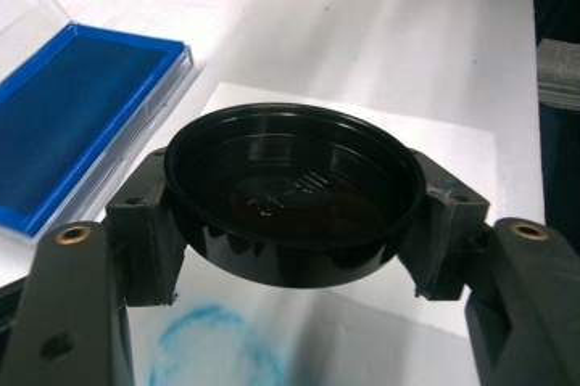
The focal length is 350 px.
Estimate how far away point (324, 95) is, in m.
0.194
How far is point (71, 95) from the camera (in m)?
0.187
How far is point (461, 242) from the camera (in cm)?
6.2
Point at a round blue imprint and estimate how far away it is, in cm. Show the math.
Position in the image: (213, 353)
Edges: (158, 345), (265, 345)
Span in the image = 265 − 158 = 107 px
Actual span ≈ 3.9 cm
Distance = focal length × actual span / span in the image = 350 × 3.9 / 107 = 12.8 cm
